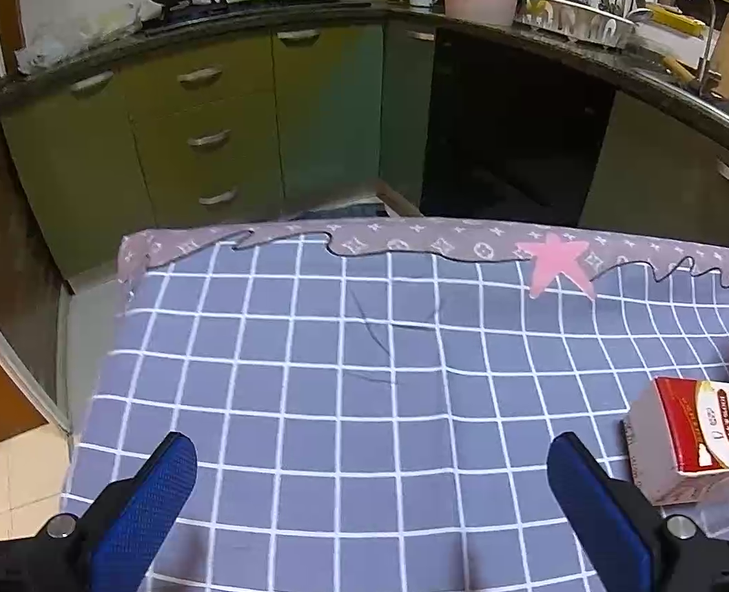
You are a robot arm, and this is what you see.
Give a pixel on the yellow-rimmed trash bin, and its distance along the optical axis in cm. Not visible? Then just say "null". null
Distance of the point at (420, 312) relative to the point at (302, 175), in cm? Approximately 135.5 cm.
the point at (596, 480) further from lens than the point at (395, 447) No.
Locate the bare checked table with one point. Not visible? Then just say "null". (347, 351)
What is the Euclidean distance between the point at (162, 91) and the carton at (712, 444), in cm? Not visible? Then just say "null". Approximately 137.1 cm.
